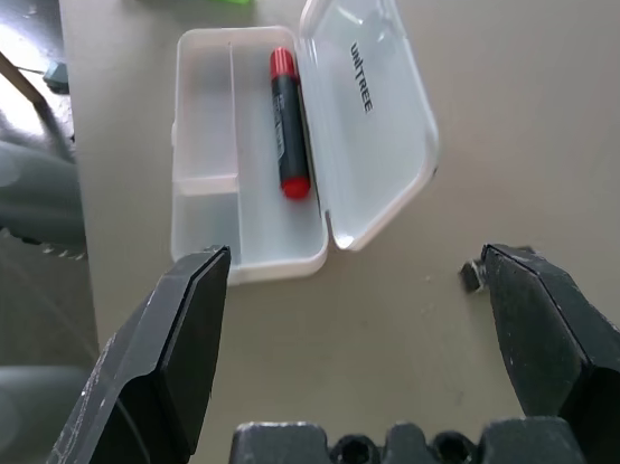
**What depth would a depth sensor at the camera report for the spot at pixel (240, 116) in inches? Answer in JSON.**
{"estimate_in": 12.0}

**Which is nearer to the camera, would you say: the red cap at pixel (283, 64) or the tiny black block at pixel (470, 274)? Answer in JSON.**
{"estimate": "tiny black block"}

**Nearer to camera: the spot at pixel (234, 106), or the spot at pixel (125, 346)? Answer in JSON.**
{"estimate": "spot at pixel (125, 346)"}

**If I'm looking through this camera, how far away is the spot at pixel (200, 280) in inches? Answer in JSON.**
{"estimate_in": 4.0}

